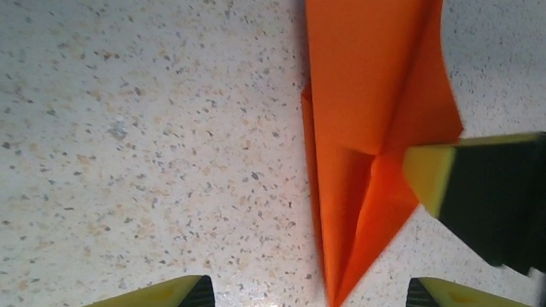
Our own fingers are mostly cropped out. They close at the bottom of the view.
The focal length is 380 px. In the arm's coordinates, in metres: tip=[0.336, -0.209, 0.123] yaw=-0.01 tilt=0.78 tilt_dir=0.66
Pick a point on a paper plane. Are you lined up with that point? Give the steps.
Paper plane: pixel (373, 69)
Where the gripper would land if lowered vertically: (169, 222)
Offset right in the image ≈ 0.111 m
Offset up in the image ≈ 0.083 m
Image right, in the arm's axes = (cos(yaw), sin(yaw)) = (cos(-0.01), sin(-0.01)) = (1.000, -0.010)
Image up, in the arm's axes = (-sin(yaw), cos(yaw)) = (0.010, 1.000)
Move = offset right · image right + offset up · image up = 0.111 · (1.000, -0.010) + 0.083 · (0.010, 1.000) = (0.112, 0.082) m
Target = tip + move = (0.336, -0.209) + (0.112, 0.082) = (0.448, -0.127) m
Length of the move = √(0.112² + 0.082²) = 0.139 m
Lined up (within 0.02 m)? 0.139 ≥ 0.02, so no
